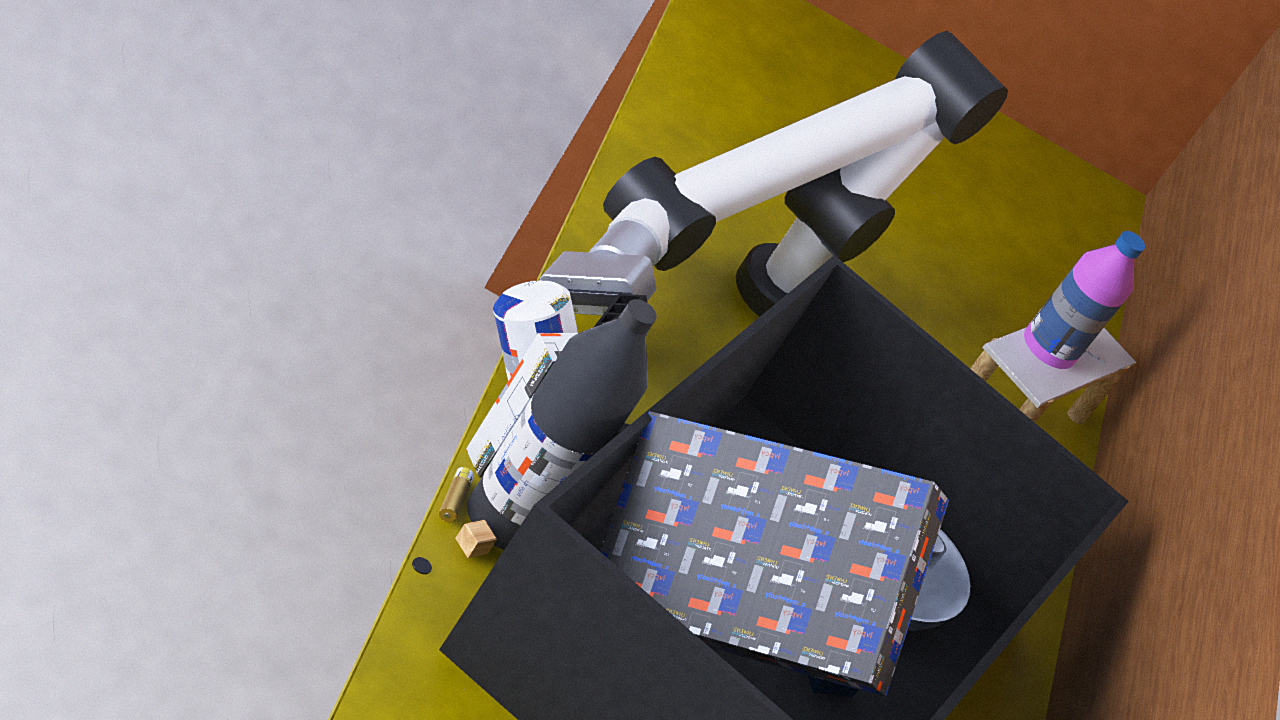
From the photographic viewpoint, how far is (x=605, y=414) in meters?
2.749

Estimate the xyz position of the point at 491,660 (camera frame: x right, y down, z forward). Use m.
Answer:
(-0.139, 0.280, 2.719)

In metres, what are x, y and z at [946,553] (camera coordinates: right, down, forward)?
(0.326, 0.206, 3.096)

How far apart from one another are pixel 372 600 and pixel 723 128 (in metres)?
0.756

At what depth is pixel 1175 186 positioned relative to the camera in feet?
12.273

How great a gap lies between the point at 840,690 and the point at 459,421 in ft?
3.899

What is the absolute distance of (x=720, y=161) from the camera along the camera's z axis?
10.395ft

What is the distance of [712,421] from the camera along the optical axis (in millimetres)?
3126

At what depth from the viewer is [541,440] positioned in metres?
2.786

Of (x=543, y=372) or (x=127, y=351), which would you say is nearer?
(x=543, y=372)

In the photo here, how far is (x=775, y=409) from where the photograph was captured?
3183mm

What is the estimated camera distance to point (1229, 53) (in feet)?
12.174

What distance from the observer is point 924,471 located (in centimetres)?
311.5

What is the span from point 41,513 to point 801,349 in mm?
1023

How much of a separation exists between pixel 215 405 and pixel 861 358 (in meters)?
1.075

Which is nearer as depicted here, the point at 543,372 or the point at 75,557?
the point at 543,372

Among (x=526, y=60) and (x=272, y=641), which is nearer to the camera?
(x=272, y=641)
